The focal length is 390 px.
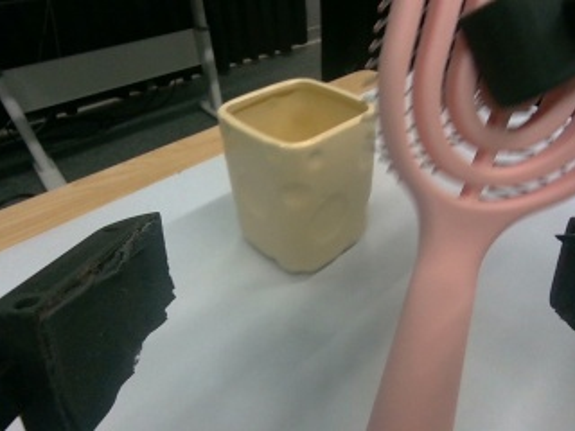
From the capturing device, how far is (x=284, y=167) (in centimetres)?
22.4

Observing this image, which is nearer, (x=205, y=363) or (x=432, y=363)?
(x=432, y=363)

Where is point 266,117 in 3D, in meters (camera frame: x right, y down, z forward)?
(-0.014, -0.071, 0.288)

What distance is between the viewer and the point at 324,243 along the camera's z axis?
0.269 meters

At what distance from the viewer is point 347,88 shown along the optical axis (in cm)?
57.1

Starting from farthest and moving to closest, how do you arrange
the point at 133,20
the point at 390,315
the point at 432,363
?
the point at 133,20, the point at 390,315, the point at 432,363

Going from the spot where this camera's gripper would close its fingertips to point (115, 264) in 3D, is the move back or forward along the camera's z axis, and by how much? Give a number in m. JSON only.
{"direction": "back", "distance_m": 0.044}

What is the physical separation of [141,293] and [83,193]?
15.65 inches

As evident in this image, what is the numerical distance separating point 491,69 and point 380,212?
0.256 meters

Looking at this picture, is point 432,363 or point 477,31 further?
point 432,363

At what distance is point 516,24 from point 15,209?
461mm

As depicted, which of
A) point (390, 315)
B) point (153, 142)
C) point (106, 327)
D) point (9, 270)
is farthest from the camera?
point (153, 142)

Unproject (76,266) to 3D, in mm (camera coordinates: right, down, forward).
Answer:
(-33, 8, 64)

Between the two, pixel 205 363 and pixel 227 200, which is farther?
pixel 227 200

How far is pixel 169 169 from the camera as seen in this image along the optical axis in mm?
451

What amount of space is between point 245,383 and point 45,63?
5.163ft

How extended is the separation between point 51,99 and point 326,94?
1.545 m

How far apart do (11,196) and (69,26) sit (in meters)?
0.656

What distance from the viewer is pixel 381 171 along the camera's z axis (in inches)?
15.06

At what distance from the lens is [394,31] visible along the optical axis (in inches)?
3.83

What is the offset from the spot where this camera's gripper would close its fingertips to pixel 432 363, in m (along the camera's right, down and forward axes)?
(0.023, 0.037, 0.000)

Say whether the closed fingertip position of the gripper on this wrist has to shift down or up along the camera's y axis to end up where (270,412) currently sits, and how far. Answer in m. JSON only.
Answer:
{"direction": "down", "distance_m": 0.100}

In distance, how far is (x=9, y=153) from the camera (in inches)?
67.64

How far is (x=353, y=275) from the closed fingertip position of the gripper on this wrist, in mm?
179

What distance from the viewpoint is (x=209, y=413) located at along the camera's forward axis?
218 mm

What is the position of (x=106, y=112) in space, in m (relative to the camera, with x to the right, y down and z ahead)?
(-0.852, -0.491, 1.932)

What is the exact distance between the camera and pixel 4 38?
1.411 m
